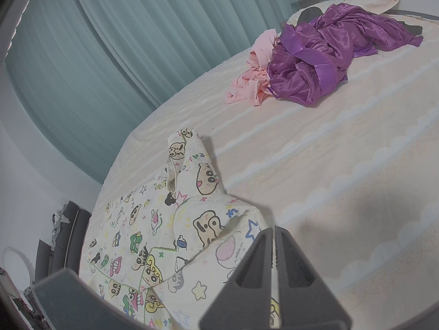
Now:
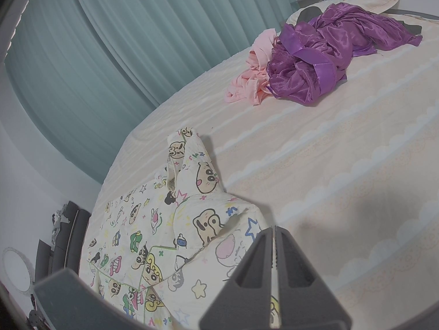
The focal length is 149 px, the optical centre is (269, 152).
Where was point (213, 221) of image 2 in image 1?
[213, 223]
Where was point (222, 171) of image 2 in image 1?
[222, 173]
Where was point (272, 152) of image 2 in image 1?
[273, 154]
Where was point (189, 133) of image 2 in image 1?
[190, 134]
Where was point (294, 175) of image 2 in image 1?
[295, 176]
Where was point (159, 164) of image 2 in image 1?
[159, 165]
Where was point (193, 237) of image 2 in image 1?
[193, 239]
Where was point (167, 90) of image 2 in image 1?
[168, 90]
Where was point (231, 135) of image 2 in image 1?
[232, 136]
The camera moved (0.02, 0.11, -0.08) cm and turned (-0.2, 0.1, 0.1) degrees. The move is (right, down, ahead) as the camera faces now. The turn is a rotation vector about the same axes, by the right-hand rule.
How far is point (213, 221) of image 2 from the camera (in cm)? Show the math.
In image 1: (213, 223)
Lens distortion: too large to triangulate
Depth ≈ 14.0 cm
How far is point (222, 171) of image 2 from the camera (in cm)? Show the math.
In image 1: (222, 173)
Lens distortion: small
Without the rotation = (222, 173) rotated by (0.2, -0.1, -0.1) degrees = (222, 173)
Disparity in y = 173 − 171 = 2 px, too small to triangulate
Depth ≈ 22.3 cm
